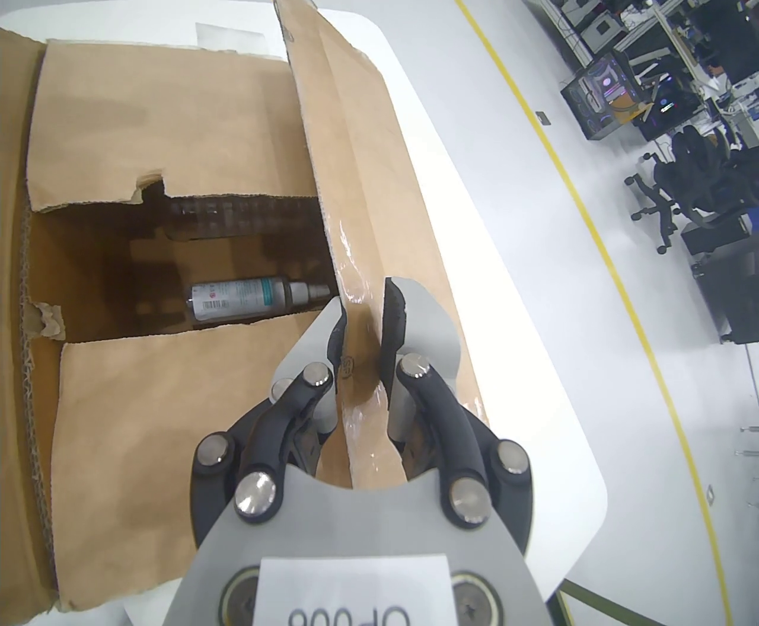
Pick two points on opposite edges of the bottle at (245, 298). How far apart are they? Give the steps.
Physical size: about 13.5 cm
Edge pixels: (187, 304), (330, 291)
Size in pixels = sqrt((330 - 187)^2 + (304 - 291)^2) = 144 px
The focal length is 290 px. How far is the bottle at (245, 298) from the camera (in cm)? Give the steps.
Depth = focal length * physical size / size in pixels = 290 * 13.5 / 144 = 27.2 cm
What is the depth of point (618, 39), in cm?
199.5
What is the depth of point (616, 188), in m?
2.092
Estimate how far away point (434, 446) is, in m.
0.069
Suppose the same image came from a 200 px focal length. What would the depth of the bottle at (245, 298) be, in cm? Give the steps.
Depth = focal length * physical size / size in pixels = 200 * 13.5 / 144 = 18.8 cm
